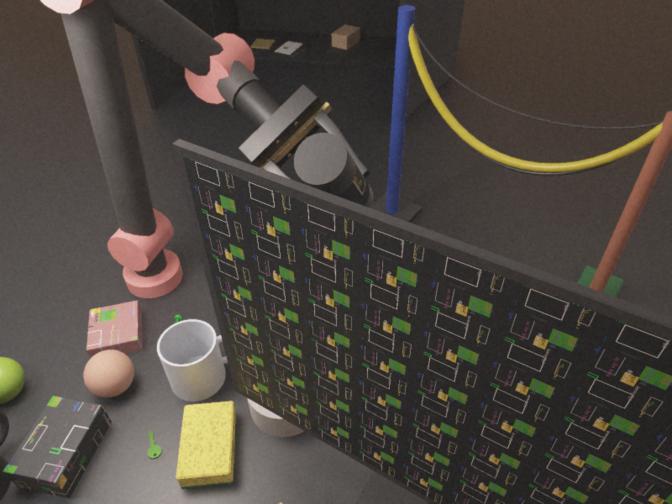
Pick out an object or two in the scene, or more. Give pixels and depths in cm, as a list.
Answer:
- mug [188,349]: 81.9 cm
- key [153,448]: 72.8 cm

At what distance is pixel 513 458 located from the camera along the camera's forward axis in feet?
1.411

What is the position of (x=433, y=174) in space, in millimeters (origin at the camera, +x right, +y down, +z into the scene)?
(213, -169, 1183)

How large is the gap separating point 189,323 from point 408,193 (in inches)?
21.74

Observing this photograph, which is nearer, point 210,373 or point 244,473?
point 244,473

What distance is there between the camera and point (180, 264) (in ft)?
3.135

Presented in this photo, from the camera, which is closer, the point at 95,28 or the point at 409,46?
the point at 95,28

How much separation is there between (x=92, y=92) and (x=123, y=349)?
1.251ft

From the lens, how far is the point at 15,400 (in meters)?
0.787

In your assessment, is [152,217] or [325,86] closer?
[152,217]

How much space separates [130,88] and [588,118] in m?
1.206

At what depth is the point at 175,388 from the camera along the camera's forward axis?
770mm

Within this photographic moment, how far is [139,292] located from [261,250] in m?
0.550

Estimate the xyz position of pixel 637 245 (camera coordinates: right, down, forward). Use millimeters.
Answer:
(558, -12, 1008)

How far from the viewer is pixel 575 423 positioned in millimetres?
367

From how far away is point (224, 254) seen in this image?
479mm

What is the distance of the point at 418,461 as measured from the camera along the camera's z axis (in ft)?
1.696

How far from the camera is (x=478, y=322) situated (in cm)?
35.9
